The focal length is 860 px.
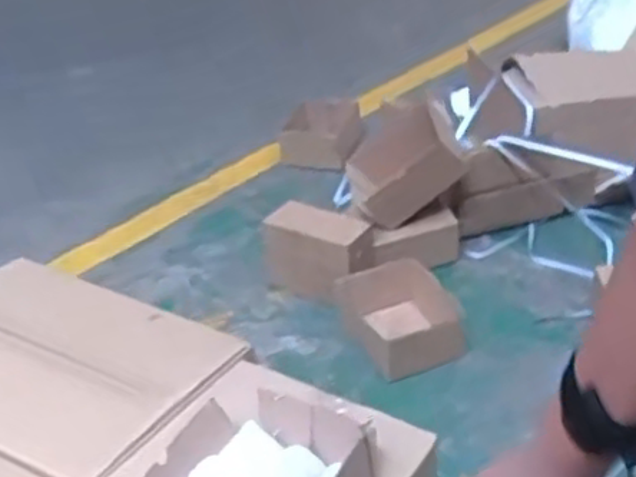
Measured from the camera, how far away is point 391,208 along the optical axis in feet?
5.088

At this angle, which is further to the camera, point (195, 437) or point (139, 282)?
point (139, 282)

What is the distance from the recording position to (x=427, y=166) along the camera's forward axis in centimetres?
154.9

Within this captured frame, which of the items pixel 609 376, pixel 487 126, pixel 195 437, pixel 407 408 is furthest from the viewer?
pixel 487 126

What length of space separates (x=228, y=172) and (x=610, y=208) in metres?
0.811

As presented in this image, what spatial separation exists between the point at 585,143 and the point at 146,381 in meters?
0.983

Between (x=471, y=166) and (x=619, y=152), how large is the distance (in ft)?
1.035

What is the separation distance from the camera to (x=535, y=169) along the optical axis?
5.337ft

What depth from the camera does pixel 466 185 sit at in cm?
157.1

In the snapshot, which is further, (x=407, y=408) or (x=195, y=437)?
(x=407, y=408)

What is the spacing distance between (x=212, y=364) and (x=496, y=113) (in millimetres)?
849

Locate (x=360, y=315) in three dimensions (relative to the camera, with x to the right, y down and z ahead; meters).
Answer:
(0.074, 0.134, 1.508)

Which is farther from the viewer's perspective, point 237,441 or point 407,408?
point 407,408

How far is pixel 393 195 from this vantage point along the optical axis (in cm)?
154.4

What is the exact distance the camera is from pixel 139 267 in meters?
1.704

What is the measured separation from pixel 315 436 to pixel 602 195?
110.4 centimetres

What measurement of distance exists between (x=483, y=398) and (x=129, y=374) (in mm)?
541

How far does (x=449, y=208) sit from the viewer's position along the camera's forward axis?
1.576m

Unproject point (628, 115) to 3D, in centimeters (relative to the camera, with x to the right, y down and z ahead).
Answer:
(59.3, -23.9, 163.2)

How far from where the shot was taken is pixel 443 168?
154.4cm

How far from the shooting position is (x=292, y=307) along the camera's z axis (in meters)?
1.559

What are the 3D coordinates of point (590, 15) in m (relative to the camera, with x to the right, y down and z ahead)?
(0.661, -0.541, 2.105)

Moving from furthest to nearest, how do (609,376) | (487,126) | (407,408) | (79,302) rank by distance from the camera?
(487,126) → (407,408) → (79,302) → (609,376)
